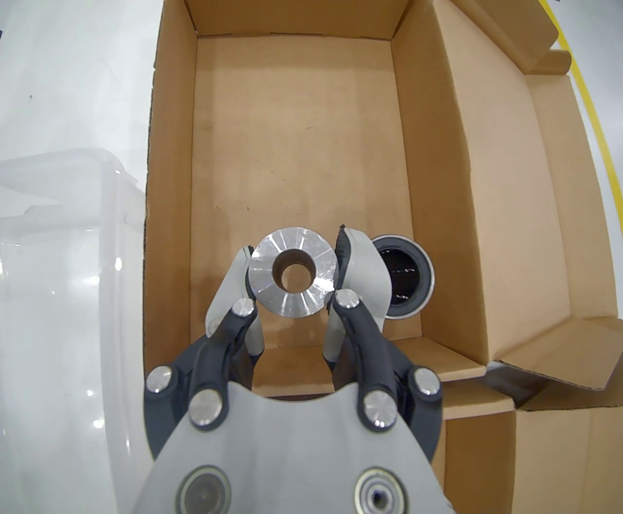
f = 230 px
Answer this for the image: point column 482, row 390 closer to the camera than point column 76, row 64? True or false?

True.

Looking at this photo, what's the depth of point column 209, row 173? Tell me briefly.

8.3 inches or so.

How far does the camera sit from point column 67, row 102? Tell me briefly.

Looks like 8.4 inches.

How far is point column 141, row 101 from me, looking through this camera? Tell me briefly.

Approximately 8.6 inches.

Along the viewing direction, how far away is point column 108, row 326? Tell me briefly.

Looks like 4.1 inches.

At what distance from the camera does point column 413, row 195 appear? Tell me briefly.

8.4 inches from the camera.

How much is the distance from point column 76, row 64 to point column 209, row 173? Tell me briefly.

Best guess: 7.8 inches.

